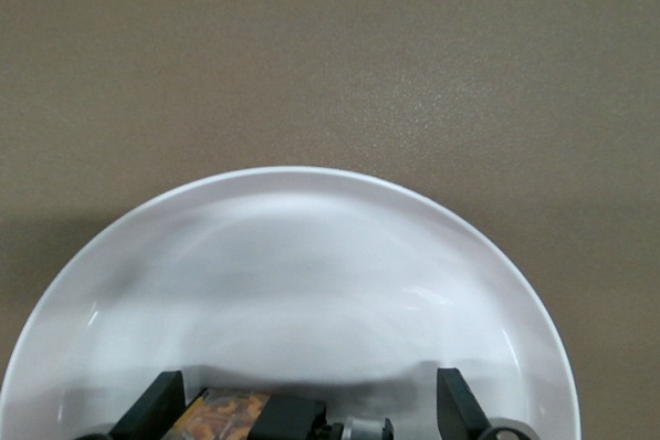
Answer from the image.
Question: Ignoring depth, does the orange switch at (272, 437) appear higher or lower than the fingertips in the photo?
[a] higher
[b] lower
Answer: b

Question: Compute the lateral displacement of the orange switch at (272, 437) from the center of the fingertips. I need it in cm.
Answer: 0.8 cm left.

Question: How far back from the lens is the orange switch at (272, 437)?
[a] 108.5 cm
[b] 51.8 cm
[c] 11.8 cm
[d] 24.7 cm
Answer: c

